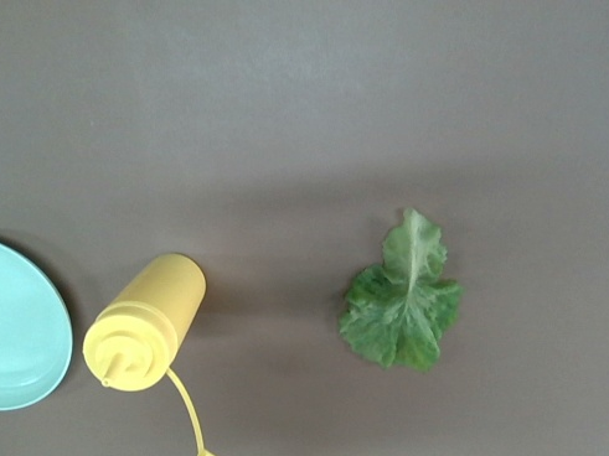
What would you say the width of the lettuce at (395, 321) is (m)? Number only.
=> 0.108
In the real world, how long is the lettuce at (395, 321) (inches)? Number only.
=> 6.0
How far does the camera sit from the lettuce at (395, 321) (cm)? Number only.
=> 49.3
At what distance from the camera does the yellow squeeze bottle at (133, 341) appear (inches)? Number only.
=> 13.1
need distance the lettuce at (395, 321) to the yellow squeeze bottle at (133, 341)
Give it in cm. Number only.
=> 26.9
